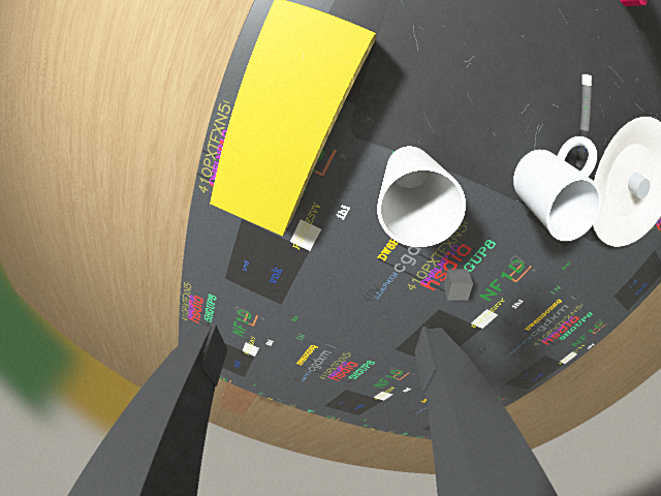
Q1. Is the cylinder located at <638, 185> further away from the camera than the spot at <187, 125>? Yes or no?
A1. no

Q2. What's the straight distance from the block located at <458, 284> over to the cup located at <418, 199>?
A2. ~13.9 cm

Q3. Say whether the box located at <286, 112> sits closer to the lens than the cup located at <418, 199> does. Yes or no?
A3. yes

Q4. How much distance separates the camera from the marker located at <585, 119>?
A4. Close to 21.7 cm.

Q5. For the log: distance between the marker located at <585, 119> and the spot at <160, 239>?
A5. My estimate is 175.3 cm.

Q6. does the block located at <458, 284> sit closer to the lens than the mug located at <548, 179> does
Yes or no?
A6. no

